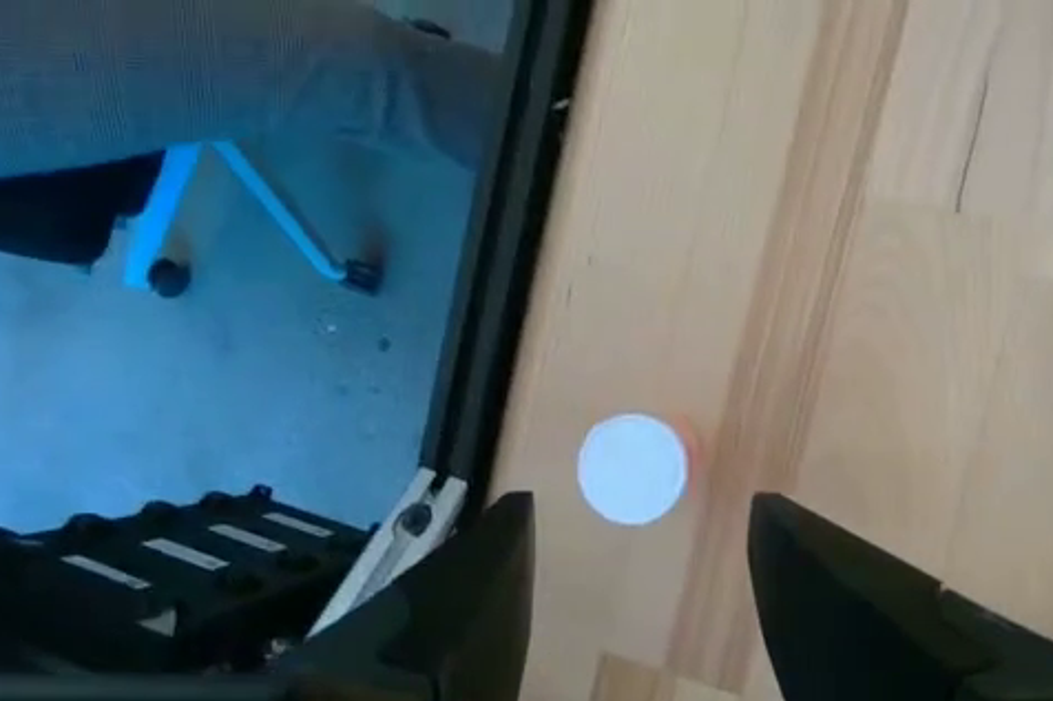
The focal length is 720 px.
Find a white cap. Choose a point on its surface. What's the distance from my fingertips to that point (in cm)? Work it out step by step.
Where the fingertips would meet: at (659, 511), depth ≈ 10.9 cm
White cap: at (633, 461), depth ≈ 17.1 cm
Forward = object depth − fingertip depth = 17.1 − 10.9 = 6.2 cm
Right of the fingertips ≈ 0.0 cm
Down from the fingertips ≈ -0.1 cm
Total distance = √(forward² + right² + down²) = √(6.2² + 0.0² + (-0.1)²) = 6.2 cm
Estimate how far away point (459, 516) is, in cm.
24.7
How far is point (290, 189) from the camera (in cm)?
121.3
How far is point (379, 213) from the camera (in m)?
1.169
